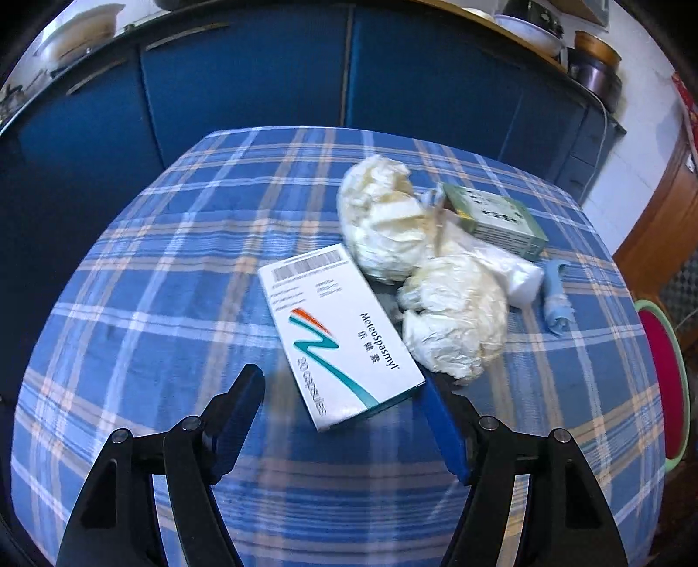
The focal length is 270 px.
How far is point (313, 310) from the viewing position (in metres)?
0.12

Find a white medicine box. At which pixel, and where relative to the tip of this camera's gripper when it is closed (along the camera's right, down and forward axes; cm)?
(338, 333), offset (-0.2, -1.9, -1.4)

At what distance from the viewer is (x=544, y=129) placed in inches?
20.59

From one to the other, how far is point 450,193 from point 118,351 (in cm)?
25.0

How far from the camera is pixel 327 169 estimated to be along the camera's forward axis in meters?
0.24

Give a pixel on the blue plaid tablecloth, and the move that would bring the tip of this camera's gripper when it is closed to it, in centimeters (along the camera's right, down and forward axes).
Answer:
(174, 261), offset (-12.0, -6.1, 3.3)

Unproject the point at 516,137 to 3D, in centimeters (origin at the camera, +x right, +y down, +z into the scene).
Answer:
(49.3, -45.8, 54.7)

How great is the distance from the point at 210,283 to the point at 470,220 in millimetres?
170

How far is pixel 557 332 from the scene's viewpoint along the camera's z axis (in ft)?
0.47

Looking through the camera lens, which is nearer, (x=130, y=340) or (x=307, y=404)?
(x=307, y=404)

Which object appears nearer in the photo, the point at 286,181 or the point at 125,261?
the point at 125,261

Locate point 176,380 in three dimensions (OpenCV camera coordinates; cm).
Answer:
(-8.7, 4.3, 11.7)

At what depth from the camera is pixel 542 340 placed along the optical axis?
0.14 metres

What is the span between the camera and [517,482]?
0.296ft

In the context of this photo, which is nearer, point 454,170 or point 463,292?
point 463,292

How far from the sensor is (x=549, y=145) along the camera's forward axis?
57.6 centimetres

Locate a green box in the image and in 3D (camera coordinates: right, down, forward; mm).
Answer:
(497, 215), at (111, -59, 164)

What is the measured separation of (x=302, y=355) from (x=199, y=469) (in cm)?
6.6

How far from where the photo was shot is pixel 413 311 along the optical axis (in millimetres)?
117

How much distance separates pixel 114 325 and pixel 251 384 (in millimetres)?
122
